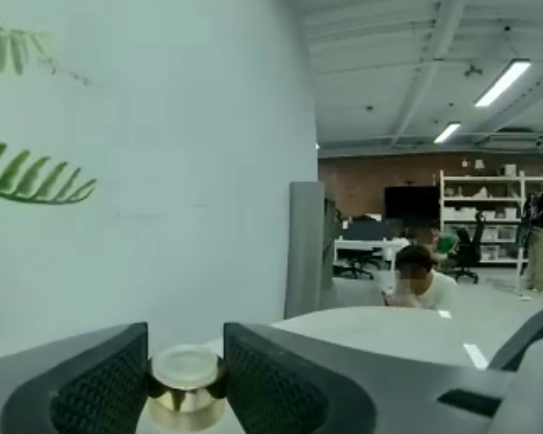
Given 33 centimeters, is the spot at 69,162 nearer the camera than that? Answer: yes
distance camera the spot at 68,160 Answer: 19.0 centimeters
Which of the spot at 39,295 and the spot at 204,127 is the camera farther from? Answer: the spot at 204,127
Tell me how far into the scene the spot at 26,239 sits, measured from the camera. Answer: 15.2 centimeters
